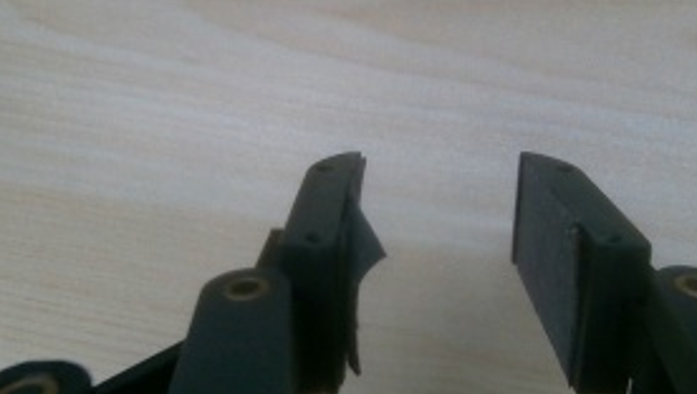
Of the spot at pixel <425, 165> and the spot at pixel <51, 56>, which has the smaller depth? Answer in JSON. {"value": "spot at pixel <425, 165>"}
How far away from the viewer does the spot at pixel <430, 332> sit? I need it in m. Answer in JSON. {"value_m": 0.141}
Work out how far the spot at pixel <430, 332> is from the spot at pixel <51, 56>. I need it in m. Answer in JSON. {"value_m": 0.145}
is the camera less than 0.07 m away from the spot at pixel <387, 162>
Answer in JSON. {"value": false}
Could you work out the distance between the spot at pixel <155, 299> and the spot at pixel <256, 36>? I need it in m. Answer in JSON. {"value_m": 0.081}
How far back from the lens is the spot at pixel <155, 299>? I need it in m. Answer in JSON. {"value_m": 0.158}
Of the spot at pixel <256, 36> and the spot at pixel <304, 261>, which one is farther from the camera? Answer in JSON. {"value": "spot at pixel <256, 36>"}
